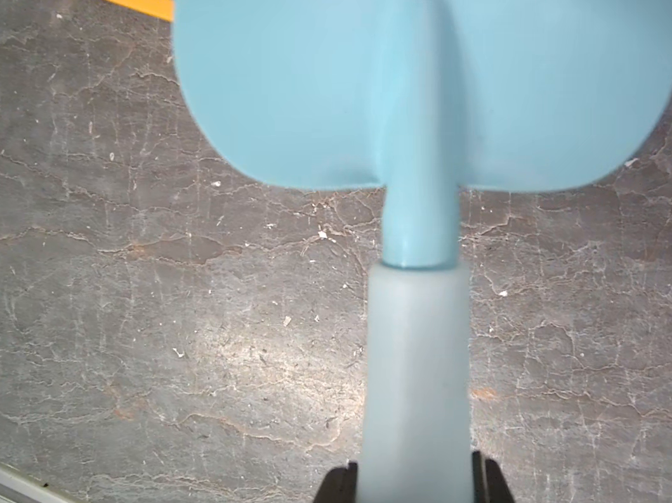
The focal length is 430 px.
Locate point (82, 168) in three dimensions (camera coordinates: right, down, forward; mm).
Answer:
(-157, -49, 302)

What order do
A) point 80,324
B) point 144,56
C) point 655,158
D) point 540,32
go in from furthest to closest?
point 80,324
point 144,56
point 655,158
point 540,32

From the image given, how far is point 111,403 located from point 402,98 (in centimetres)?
31.1

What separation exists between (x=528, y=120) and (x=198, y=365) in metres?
0.27

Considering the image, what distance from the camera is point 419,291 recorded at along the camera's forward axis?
0.07 metres

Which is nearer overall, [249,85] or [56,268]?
[249,85]

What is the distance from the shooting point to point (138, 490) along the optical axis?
0.31m

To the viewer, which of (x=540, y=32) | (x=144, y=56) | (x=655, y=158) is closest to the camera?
(x=540, y=32)

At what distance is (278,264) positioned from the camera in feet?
0.88

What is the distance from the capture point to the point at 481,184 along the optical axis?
0.07 m

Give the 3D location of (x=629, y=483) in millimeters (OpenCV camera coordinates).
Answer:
(168, 124, 217)

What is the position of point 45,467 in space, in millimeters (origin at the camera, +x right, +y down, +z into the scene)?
(-194, 139, 324)

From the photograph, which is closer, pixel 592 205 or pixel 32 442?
pixel 592 205

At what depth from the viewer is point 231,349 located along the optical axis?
0.28m

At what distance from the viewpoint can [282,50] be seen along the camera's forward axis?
66 millimetres

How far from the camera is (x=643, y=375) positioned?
212mm

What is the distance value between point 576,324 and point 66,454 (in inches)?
13.43

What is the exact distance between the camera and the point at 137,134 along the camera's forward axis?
290 mm

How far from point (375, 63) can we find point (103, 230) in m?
0.28

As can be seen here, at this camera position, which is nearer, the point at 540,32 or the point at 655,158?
the point at 540,32

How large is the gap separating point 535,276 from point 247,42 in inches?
8.19

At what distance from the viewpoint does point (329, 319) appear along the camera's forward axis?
26.2cm

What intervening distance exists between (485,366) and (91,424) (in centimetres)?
26.2
